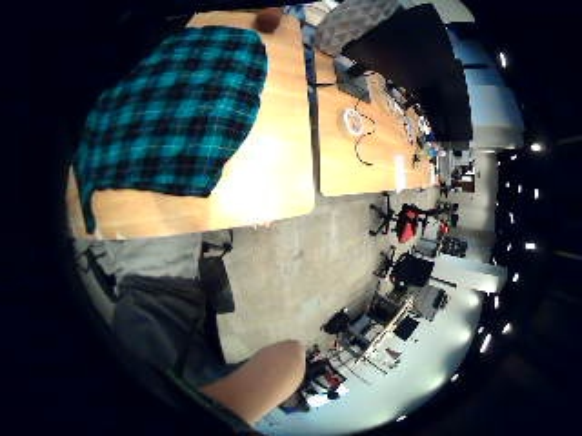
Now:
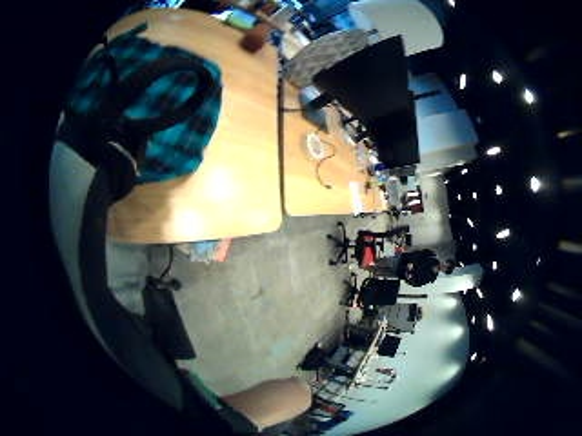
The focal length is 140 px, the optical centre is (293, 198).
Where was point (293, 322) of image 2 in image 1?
[327, 285]
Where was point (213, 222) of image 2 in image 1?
[254, 210]
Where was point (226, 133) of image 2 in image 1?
[257, 130]
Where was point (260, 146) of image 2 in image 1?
[292, 135]
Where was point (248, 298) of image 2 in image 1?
[289, 259]
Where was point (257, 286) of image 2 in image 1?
[298, 248]
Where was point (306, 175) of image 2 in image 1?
[344, 154]
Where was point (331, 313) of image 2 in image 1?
[364, 281]
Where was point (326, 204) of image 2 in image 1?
[365, 183]
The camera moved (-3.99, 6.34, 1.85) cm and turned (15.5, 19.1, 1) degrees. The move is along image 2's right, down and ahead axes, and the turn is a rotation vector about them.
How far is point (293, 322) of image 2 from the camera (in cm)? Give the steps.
Same point in image 1: (327, 285)
Lens distortion: too large to triangulate
Estimated depth: about 122.5 cm
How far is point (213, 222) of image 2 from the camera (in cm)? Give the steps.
Same point in image 1: (254, 210)
Lens distortion: too large to triangulate
Estimated depth: about 22.8 cm
